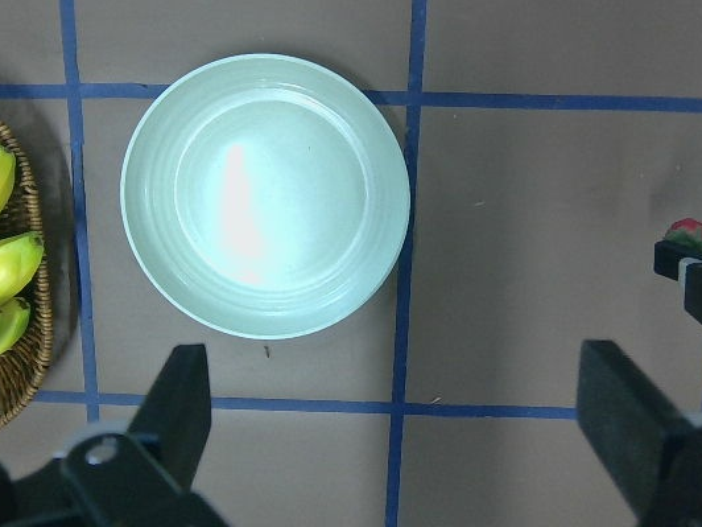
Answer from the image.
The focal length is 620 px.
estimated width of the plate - 19.5 centimetres
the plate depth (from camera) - 43.5 centimetres
